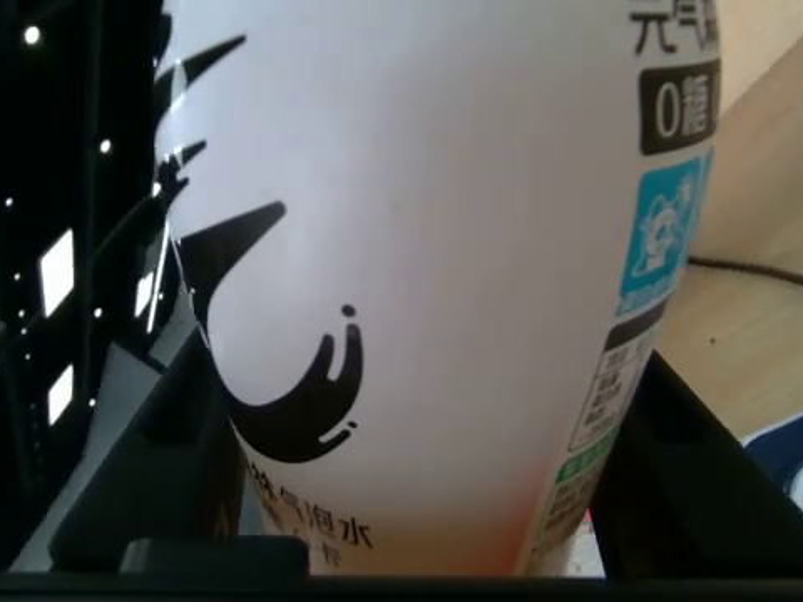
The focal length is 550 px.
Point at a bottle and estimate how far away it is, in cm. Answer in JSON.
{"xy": [437, 199], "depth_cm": 5.3}
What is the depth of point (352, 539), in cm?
7.8
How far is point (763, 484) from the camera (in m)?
0.07
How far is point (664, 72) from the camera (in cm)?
5.2
